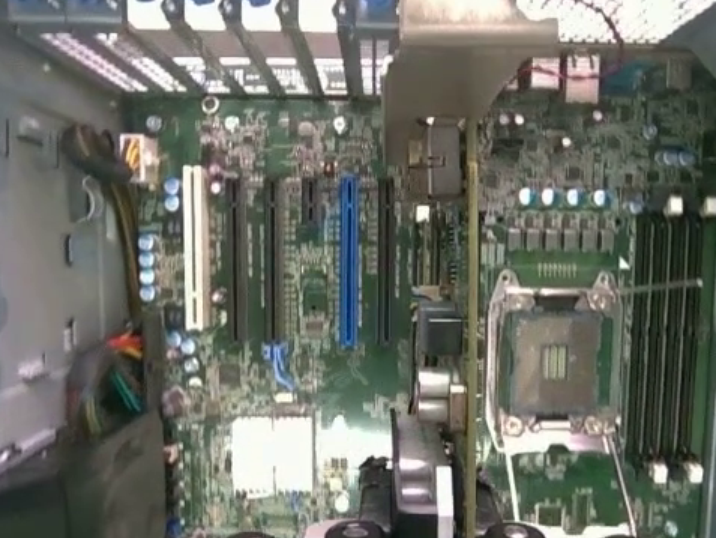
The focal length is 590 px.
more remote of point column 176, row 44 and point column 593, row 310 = Point column 593, row 310.
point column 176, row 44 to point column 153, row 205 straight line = 4 inches.
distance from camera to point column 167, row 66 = 11 inches.
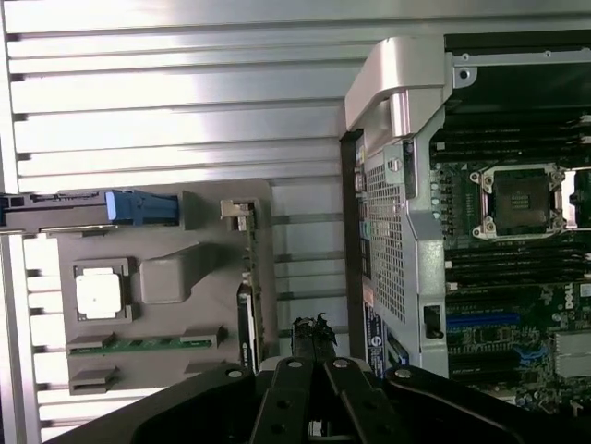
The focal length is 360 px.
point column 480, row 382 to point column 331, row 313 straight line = 7 inches.
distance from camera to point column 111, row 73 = 15 inches.
